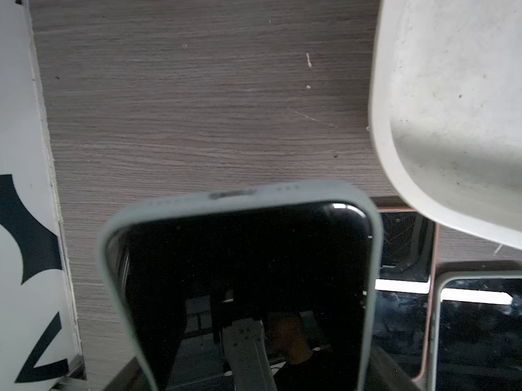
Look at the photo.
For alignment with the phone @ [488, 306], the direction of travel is right.
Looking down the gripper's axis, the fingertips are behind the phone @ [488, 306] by 9.1 cm.
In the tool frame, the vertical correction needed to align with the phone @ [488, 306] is 6.2 cm down.
